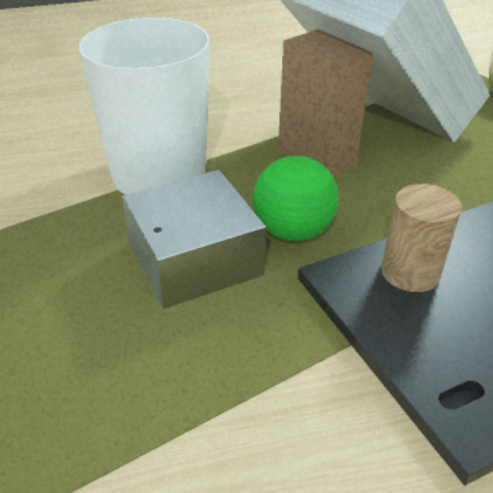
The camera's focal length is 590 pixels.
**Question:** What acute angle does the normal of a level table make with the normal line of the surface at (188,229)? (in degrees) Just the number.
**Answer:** 0

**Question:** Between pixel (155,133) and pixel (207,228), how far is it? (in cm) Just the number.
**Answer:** 8.9

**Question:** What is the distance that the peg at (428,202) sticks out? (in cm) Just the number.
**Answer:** 5.3

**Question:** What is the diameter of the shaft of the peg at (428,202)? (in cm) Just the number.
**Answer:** 3.6

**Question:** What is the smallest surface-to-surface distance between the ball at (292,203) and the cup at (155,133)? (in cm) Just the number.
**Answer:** 5.8

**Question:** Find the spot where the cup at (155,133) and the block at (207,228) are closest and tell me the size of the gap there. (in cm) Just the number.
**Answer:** 3.2

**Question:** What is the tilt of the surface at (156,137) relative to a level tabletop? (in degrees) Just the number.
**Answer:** 86

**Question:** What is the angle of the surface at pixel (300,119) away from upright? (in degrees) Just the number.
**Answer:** 0

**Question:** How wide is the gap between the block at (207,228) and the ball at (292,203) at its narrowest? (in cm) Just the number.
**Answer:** 1.0

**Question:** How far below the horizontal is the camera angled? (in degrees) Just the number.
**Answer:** 41

